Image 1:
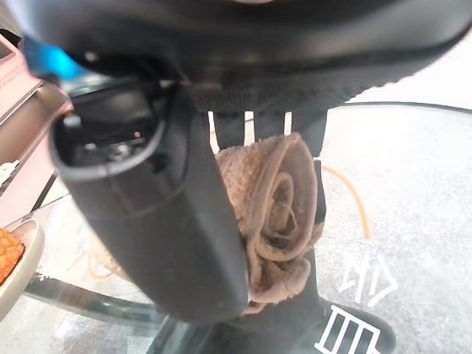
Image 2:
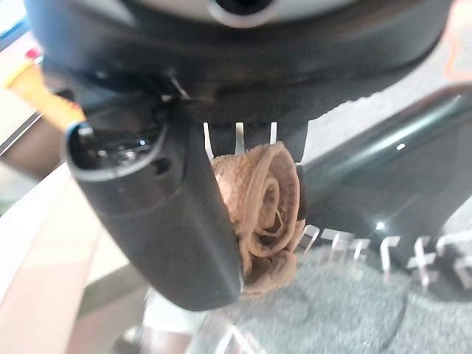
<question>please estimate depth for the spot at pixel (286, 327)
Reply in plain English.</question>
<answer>The depth at the spot at pixel (286, 327) is 11.9 centimetres.</answer>
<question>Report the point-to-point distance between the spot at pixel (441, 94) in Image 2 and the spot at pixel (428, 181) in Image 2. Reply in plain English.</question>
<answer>The direct distance between the spot at pixel (441, 94) in Image 2 and the spot at pixel (428, 181) in Image 2 works out to 6.6 centimetres.</answer>
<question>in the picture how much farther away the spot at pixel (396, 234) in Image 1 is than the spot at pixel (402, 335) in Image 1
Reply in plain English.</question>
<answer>Along the optical axis, the spot at pixel (396, 234) in Image 1 is offset behind the spot at pixel (402, 335) in Image 1 by 5.0 centimetres.</answer>
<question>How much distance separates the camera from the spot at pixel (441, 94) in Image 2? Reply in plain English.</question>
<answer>The camera's distance to the spot at pixel (441, 94) in Image 2 comes out to 14.8 centimetres.</answer>
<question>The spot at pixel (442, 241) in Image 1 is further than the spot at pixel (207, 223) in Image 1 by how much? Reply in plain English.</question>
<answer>Compared with the spot at pixel (207, 223) in Image 1, the spot at pixel (442, 241) in Image 1 is farther from the lens by 10.5 centimetres.</answer>
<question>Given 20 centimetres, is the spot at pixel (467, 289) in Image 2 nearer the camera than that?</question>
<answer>Yes.</answer>
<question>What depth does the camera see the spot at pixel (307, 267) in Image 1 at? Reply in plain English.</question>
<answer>The camera is separated from the spot at pixel (307, 267) in Image 1 by 8.4 centimetres.</answer>
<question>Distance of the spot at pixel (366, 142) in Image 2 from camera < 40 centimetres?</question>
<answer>Yes.</answer>
